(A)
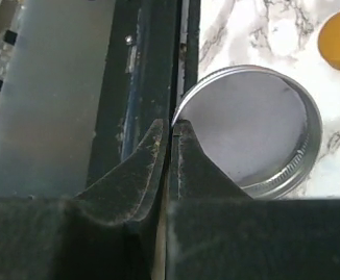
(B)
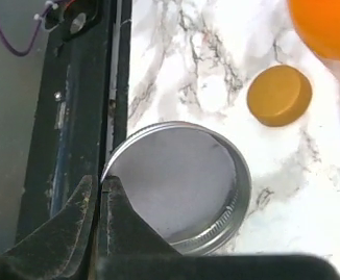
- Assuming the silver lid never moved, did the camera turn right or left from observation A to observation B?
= right
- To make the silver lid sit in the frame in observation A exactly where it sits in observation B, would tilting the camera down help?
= no
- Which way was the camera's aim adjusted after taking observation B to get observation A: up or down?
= down
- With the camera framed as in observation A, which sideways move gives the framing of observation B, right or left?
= right
